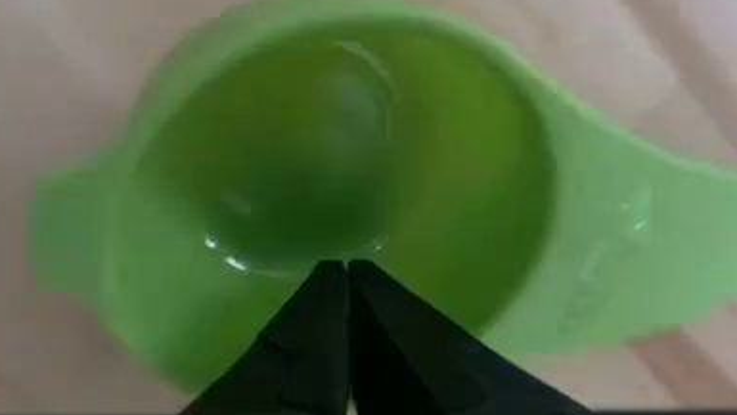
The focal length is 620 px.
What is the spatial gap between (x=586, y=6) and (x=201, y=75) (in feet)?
0.253

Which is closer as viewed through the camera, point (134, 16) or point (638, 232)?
point (134, 16)

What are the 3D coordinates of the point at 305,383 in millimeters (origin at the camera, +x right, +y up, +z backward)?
(-7, -18, -64)

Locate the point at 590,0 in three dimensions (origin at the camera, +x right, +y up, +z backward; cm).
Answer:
(4.4, 4.1, -12.7)

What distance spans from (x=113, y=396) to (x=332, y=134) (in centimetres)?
6.7

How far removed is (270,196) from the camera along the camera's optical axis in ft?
0.389

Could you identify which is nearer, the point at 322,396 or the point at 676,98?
the point at 322,396

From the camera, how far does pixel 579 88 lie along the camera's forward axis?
12.9cm

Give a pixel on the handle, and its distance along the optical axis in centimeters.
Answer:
(682, 217), 13.7 centimeters

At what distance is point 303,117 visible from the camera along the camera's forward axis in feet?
0.383

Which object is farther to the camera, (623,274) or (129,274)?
(623,274)

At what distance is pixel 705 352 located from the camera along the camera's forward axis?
14.5cm

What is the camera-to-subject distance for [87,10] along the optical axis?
107 mm

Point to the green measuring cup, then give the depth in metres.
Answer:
[337,161], 0.120 metres

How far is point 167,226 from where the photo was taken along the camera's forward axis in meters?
0.115

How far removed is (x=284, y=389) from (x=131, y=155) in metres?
0.065

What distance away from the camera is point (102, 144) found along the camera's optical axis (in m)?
0.111

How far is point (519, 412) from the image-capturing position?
0.060 meters
